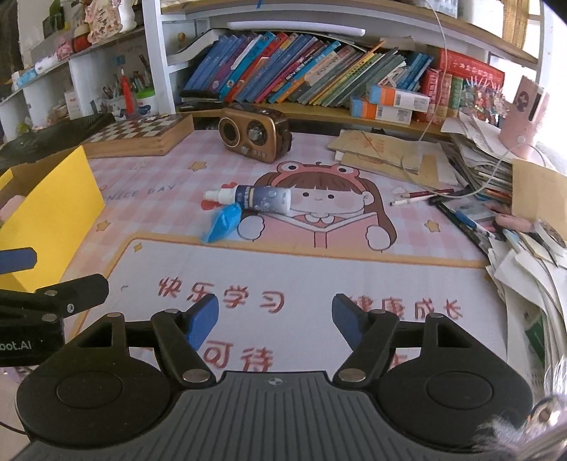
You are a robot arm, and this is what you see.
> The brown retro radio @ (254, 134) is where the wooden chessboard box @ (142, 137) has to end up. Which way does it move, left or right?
right
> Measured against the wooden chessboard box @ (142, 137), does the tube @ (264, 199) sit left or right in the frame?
right
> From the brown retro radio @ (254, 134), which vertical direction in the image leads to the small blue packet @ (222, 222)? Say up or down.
down
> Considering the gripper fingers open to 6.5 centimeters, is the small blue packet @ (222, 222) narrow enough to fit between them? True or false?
true
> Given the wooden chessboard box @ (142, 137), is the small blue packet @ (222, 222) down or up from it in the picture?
down
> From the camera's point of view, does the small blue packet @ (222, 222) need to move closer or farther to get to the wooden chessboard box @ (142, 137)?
farther
